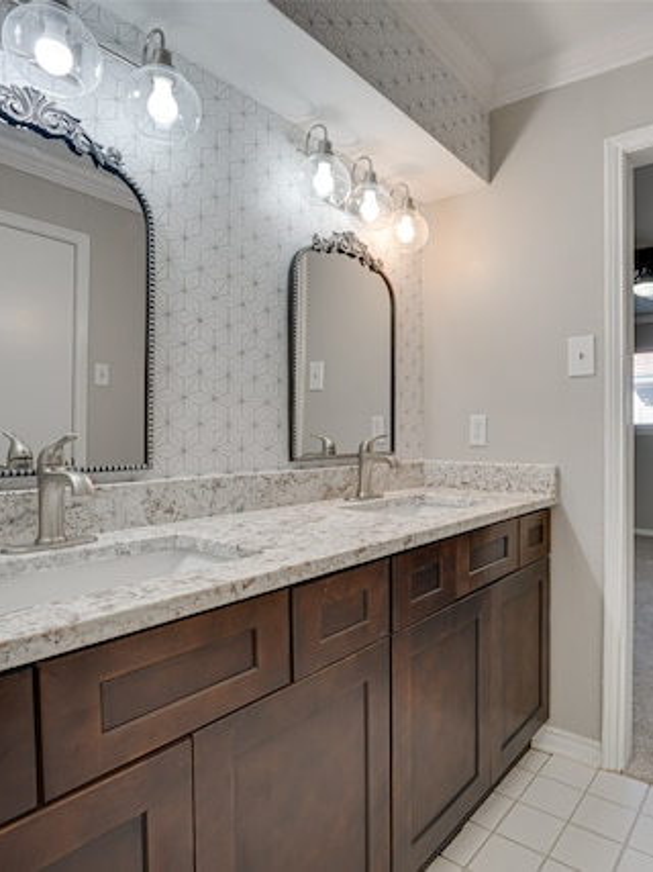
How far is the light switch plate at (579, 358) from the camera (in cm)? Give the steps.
Edge pixels: (580, 335), (581, 377)
True span ≈ 14.4 cm
Span in the image = sqrt((581 - 580)^2 + (377 - 335)^2) = 42 px
Focal length ≈ 550 px
Distance from the camera = focal length * true span / span in the image = 550 * 14.4 / 42 = 188.6 cm
